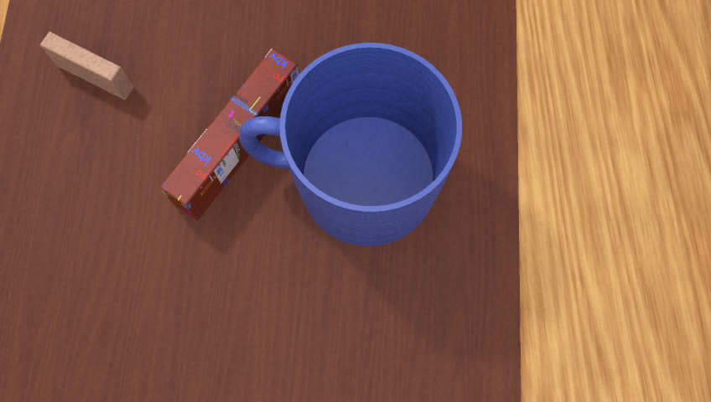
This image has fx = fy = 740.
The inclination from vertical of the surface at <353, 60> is 1°.
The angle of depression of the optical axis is 73°.
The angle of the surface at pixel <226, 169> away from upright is 0°.
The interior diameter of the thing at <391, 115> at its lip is 9.1 centimeters.
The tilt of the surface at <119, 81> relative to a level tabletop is 90°.
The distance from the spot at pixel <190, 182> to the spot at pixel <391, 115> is 13.5 centimeters.
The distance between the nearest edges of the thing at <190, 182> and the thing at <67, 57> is 7.2 centimeters.
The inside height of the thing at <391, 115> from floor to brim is 8.7 centimeters.
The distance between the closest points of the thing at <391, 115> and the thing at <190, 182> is 0.8 centimeters.
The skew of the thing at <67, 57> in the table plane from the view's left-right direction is 28°.
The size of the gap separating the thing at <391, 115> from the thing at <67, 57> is 10.0 centimeters.
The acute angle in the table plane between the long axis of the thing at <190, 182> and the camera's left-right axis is 55°.
